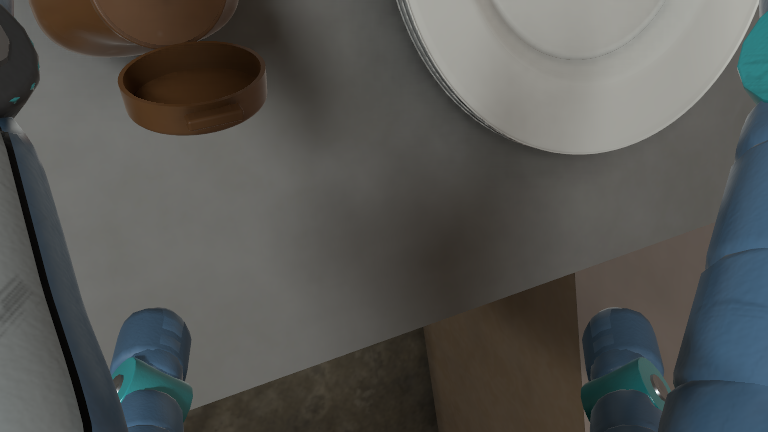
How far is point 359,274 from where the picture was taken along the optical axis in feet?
1.428

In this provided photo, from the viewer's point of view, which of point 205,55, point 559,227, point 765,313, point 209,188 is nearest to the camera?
point 765,313

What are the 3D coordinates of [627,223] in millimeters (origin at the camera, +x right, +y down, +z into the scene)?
(176, 5, 514)

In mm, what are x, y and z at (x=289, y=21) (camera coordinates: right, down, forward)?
(-50, -104, 379)

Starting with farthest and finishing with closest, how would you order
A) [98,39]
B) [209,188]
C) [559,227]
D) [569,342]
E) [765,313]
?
[569,342], [559,227], [209,188], [98,39], [765,313]

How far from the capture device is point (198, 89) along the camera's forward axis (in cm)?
19.5

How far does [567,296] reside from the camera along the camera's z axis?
3.310 feet

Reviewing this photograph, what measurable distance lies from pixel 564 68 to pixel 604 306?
0.577 metres

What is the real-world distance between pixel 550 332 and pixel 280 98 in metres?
0.794

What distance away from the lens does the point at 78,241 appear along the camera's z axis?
364 millimetres

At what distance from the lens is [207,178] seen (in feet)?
1.255

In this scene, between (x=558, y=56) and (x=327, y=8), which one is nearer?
(x=327, y=8)

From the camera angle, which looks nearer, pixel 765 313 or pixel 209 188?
pixel 765 313

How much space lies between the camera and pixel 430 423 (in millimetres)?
1651

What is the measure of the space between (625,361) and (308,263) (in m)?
0.291

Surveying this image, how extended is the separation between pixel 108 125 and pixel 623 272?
0.691 metres

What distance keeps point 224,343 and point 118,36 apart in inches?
9.09

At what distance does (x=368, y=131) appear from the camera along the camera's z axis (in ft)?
1.358

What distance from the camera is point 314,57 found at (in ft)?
1.279

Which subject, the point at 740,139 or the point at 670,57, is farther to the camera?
the point at 670,57

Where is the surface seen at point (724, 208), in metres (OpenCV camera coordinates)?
(0.028, -0.001, 0.058)

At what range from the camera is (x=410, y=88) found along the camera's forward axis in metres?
0.418

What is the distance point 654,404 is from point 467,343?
1.264 meters
